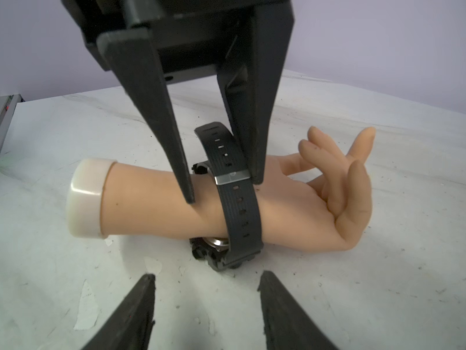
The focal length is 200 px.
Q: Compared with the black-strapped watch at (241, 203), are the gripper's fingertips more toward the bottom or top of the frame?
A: Bottom.
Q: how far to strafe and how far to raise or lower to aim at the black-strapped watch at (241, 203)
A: Right by 0.8 inches; up by 0.9 inches.
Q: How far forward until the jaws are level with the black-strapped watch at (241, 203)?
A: 1.2 inches.
